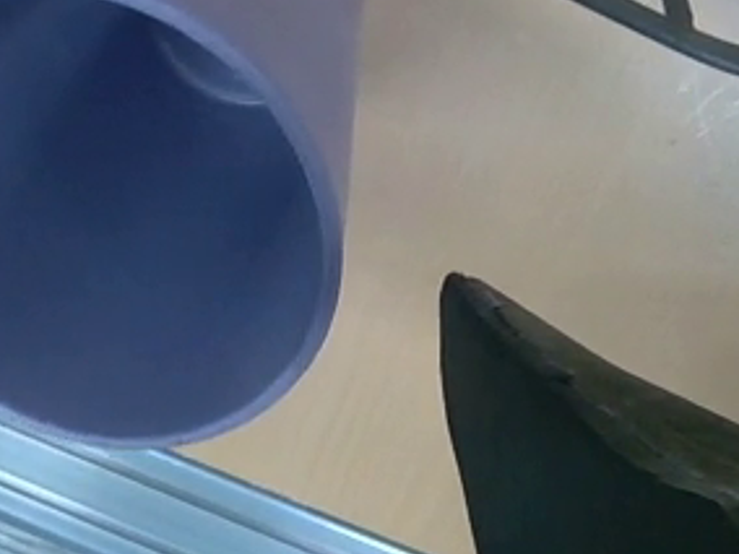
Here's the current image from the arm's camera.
Q: For my depth test, please say which of point column 498, row 360 and point column 422, row 365 is the farther object. Tell me briefly.
A: Point column 422, row 365 lies farther out.
Q: Depth to point column 594, row 334, please. [centimeters] Tell me briefly.
A: It's 30.3 cm away.
Q: From where this photo was taken, how far away is point column 451, row 552? [centimeters] Tell me briefly.
A: Looks like 35.3 cm.
Q: Say the depth of point column 240, row 107. [centimeters] Tell me briefly.
A: Looks like 26.5 cm.
